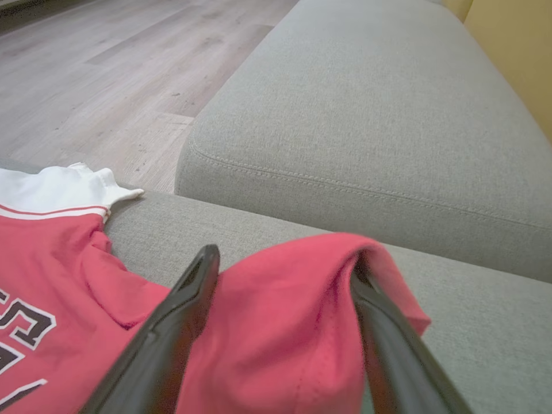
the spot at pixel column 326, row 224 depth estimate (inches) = 14.3
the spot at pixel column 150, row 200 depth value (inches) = 10.3
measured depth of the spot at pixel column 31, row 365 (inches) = 5.7
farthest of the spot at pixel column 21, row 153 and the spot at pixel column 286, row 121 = spot at pixel column 21, row 153
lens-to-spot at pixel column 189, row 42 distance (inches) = 63.6
